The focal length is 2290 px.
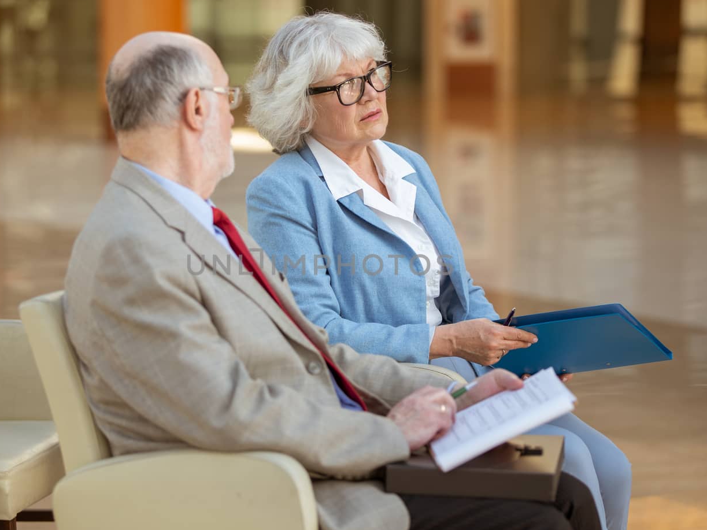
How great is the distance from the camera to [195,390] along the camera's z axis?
414 cm

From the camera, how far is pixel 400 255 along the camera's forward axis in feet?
20.1

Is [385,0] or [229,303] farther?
[385,0]

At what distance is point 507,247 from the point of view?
16284 mm

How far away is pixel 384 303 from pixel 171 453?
192 cm

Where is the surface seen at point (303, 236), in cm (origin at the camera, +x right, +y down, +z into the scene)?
(-13, -7, 592)

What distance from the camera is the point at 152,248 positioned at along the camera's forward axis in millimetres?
4237

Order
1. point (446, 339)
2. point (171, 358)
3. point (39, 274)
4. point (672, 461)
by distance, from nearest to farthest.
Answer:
point (171, 358) → point (446, 339) → point (672, 461) → point (39, 274)

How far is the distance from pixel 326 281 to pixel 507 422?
5.10 ft

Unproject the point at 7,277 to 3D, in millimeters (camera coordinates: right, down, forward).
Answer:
(-2210, 78, 14569)

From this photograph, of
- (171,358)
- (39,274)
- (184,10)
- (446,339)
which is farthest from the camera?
(184,10)

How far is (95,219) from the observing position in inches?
173

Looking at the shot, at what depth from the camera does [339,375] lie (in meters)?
4.91

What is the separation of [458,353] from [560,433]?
501 millimetres

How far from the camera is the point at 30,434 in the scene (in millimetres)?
6160

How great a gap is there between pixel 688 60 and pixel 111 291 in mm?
51285

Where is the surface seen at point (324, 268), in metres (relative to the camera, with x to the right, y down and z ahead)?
(-0.07, 0.01, 5.93)

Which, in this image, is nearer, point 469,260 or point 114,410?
point 114,410

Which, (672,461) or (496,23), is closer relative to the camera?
(672,461)

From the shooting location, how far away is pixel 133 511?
423cm

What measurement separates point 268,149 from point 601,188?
656cm

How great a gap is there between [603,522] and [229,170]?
50.7 inches

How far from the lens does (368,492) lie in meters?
4.36
